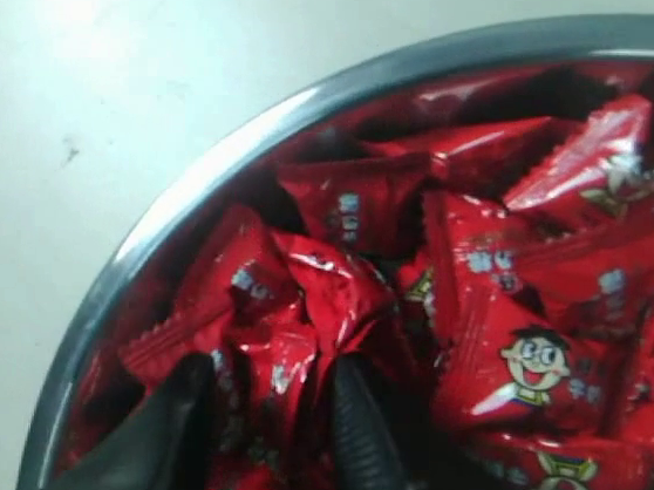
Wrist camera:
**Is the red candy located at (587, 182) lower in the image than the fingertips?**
no

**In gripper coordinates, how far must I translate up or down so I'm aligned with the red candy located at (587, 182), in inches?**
up by 1.7 in

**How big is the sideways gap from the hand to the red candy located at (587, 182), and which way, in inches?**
right by 2.4 in

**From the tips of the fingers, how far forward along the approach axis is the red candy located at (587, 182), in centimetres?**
0.7 cm

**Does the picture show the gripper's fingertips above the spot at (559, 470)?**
yes

